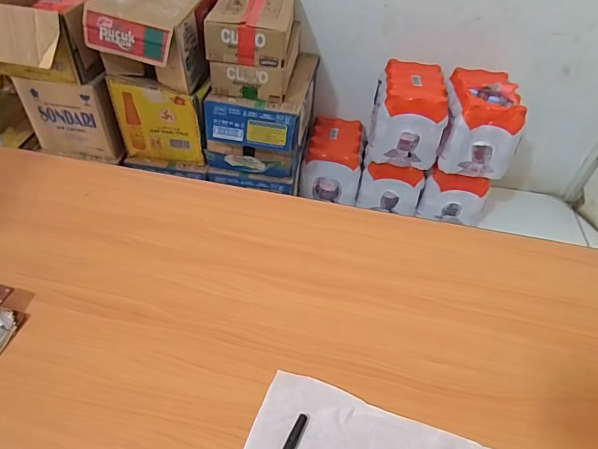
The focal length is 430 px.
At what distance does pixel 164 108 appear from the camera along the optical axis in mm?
1254

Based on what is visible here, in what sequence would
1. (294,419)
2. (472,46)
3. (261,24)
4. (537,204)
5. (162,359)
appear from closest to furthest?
(294,419)
(162,359)
(261,24)
(472,46)
(537,204)

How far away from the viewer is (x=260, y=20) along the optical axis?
1.171 metres

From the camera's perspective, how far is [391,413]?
340 mm

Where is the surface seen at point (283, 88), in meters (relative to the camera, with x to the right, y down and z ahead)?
(-0.045, -0.377, 1.207)

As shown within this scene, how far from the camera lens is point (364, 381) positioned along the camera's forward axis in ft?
1.214

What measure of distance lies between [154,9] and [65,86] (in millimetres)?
363

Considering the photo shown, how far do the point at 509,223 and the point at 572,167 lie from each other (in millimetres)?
325

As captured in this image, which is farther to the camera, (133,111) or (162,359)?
(133,111)

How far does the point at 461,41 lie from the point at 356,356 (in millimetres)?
1385

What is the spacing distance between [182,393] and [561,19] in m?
1.597

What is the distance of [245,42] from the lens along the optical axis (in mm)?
1144

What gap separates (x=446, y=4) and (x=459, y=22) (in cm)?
7.4

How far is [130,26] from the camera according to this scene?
3.590 feet

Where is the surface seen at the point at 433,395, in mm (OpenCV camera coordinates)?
(113, 144, 365)

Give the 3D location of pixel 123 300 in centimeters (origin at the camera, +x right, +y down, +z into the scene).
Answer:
(-16.7, 7.2, 40.4)

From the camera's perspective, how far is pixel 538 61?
1.461 meters

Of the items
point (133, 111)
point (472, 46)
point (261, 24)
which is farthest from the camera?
point (472, 46)

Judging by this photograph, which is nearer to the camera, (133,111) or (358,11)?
(133,111)

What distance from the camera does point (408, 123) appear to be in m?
1.316

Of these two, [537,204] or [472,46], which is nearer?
[472,46]

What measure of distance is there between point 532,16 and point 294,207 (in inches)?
51.60

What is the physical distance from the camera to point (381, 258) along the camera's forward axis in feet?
1.539
